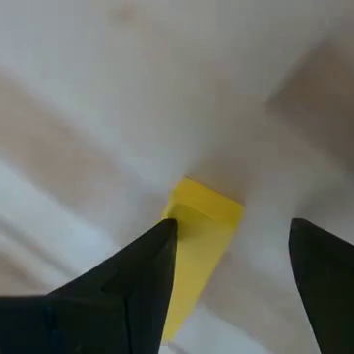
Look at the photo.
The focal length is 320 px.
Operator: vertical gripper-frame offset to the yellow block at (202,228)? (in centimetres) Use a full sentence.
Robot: In the gripper frame, the yellow block at (202,228)'s up/down displacement from the approach line is 0.2 cm up.
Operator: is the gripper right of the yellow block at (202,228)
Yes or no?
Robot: yes
